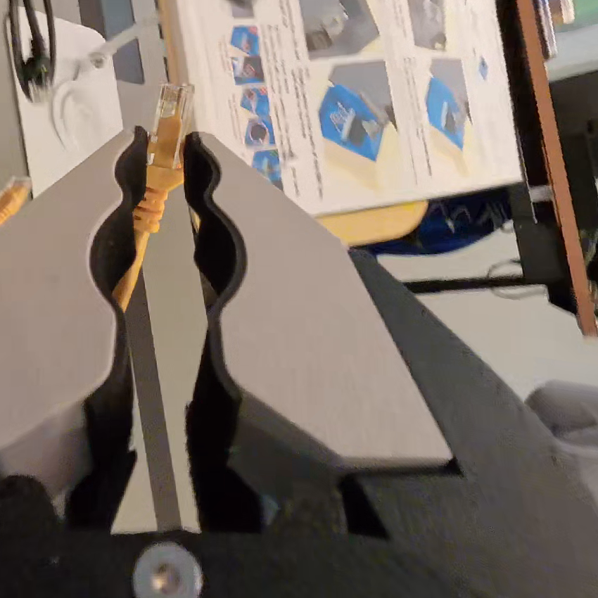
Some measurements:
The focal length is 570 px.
- How much more distant than the spot at (75, 264) is the spot at (559, 157)? Tell me briefly.
- The spot at (559, 157) is 151.4 cm farther back.
- The spot at (477, 76) further away than the spot at (261, 182)? (yes/no)
- Yes
- What distance is the spot at (271, 316) from the camera at? Tell me briefly.
- Roughly 8.5 cm from the viewpoint.
- Hey, which is nearer the camera, the spot at (52, 56) or the spot at (383, 279)? Tell me briefly.
- The spot at (383, 279) is closest.
- How much distance lies between the spot at (271, 316) and the spot at (261, 182), point to point? Tell me briefly.
- Estimated: 3.6 cm.
